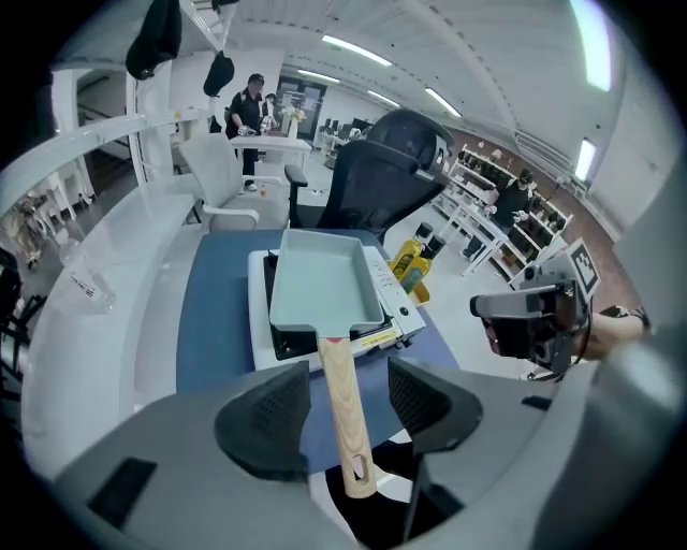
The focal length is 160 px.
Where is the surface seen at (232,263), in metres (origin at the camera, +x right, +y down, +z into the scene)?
(-0.304, -0.037, 0.379)

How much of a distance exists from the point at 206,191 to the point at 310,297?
2.792ft

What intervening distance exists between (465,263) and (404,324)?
2.94m

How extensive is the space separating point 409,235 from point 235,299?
255.5cm

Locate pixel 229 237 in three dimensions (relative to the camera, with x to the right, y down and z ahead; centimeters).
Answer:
(-36.2, -12.3, 42.9)

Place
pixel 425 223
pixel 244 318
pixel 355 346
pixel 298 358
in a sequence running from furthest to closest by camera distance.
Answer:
pixel 425 223 > pixel 244 318 > pixel 355 346 > pixel 298 358

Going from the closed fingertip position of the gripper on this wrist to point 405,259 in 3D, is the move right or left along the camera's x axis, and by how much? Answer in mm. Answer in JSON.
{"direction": "right", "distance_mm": 153}

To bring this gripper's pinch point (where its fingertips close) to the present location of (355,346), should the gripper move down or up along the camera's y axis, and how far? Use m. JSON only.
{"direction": "down", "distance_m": 0.063}

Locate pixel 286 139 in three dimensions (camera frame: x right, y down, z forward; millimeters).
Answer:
(-720, -1663, 1520)

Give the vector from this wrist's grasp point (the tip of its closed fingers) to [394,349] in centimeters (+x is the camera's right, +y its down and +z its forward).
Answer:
(10.5, 11.6, 24.4)

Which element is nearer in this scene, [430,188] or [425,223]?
[425,223]

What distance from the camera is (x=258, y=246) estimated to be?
44.1 centimetres

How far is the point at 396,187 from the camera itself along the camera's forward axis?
1.753 feet

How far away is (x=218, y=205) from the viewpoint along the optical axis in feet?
2.46

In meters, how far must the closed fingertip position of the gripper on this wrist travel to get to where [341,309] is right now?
0.16

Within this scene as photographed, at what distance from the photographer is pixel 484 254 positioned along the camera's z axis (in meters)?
1.88

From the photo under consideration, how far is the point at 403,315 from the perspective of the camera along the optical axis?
32.9 cm

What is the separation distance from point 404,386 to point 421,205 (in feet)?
2.67

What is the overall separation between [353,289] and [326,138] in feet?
18.32

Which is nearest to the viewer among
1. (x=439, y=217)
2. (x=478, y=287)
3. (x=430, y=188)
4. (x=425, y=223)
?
(x=425, y=223)

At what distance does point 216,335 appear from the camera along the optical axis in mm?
259

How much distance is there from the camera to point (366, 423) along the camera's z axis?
0.776 ft

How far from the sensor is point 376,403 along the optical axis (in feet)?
0.87

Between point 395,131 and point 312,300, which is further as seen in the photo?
point 395,131

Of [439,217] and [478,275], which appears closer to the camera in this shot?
[478,275]

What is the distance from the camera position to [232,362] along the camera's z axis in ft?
0.79

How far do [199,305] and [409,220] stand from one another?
10.403 feet
